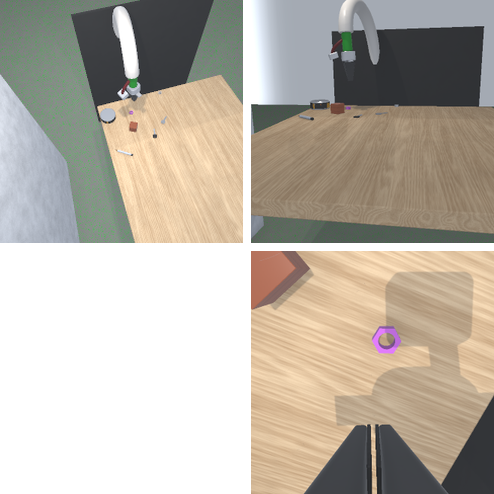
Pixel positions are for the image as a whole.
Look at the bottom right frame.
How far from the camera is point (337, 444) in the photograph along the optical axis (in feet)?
0.823

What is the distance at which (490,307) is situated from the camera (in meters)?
0.207

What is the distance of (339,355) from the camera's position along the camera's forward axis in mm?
221

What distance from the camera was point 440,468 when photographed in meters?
0.259

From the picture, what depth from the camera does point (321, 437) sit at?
0.248m

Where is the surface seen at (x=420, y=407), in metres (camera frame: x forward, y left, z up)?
(0.237, -0.041, -0.030)

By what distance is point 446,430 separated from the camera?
0.245 m

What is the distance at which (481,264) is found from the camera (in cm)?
19.5

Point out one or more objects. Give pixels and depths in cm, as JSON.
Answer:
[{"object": "nut", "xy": [387, 348], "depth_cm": 21.1}, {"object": "block", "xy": [257, 262], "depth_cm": 15.9}]

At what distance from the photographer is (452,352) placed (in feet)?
0.720
